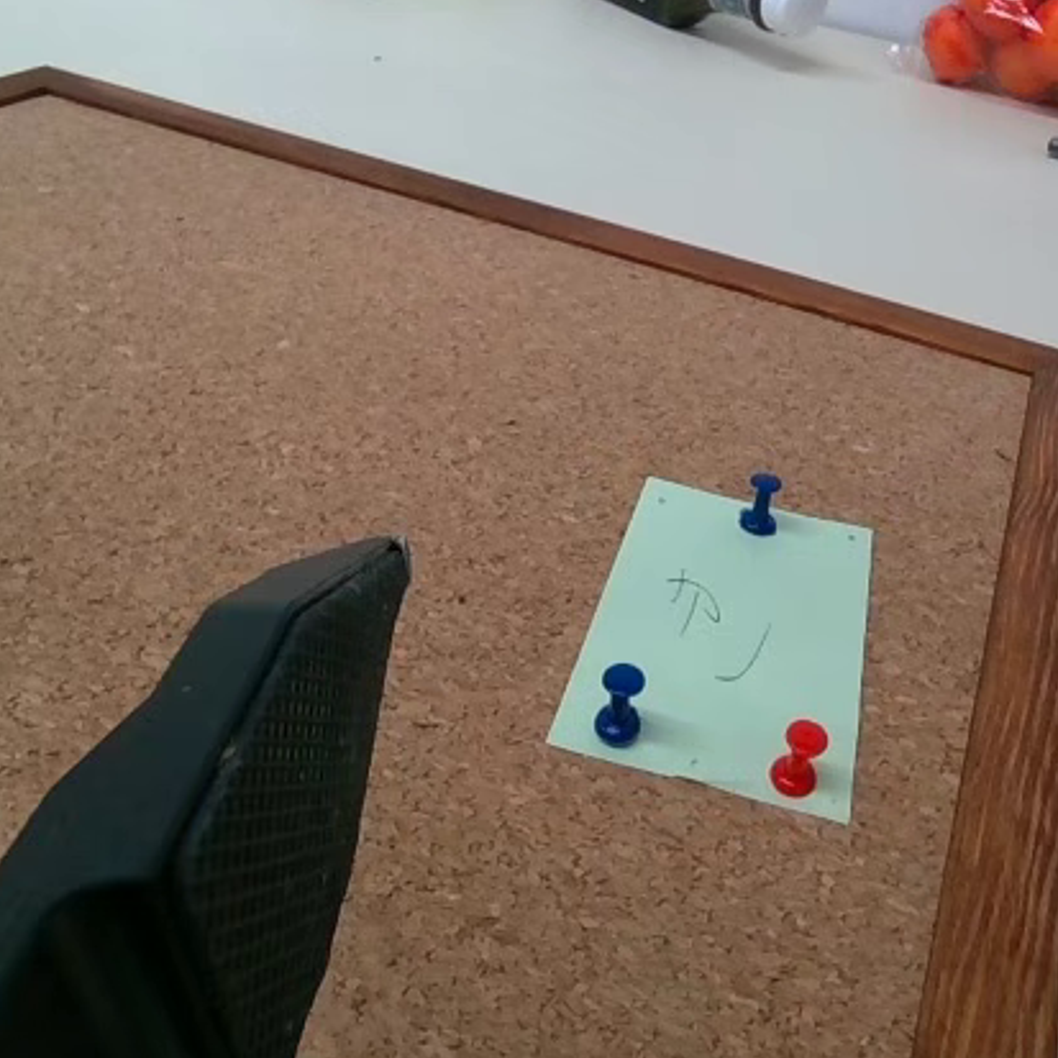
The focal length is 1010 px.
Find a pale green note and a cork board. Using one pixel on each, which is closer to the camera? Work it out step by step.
Pale green note: pixel (741, 623), depth ~ 19.5 cm
Cork board: pixel (160, 349), depth ~ 24.5 cm
Depths: 19.5 < 24.5
Closer to the camera: pale green note
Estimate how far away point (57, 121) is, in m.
0.357
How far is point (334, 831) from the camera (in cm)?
7.8
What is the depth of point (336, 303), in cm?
27.5
